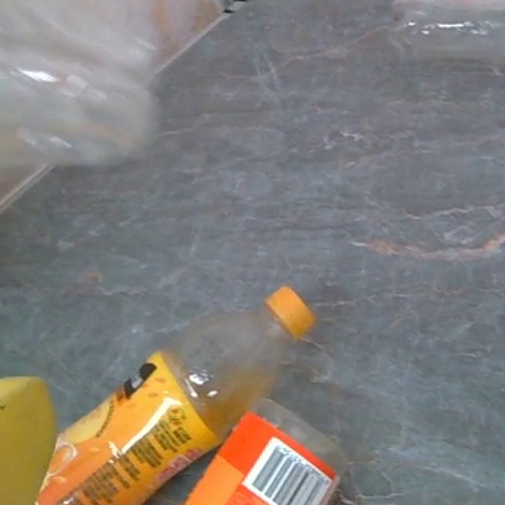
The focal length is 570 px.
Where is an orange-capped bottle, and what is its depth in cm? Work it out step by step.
Pixel: (170, 406)
Edge pixels: (128, 379), (198, 458)
Apparent size = sqrt((198 - 128)^2 + (458 - 379)^2) = 106 px
Real size ≈ 5.6 cm
Distance from the camera = focal length * real size / apparent size = 570 * 5.6 / 106 = 30.1 cm
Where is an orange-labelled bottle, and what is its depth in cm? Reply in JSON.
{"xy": [250, 486], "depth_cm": 25.1}
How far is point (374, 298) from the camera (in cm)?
37.5
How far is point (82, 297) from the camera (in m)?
0.45
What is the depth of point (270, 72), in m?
0.60
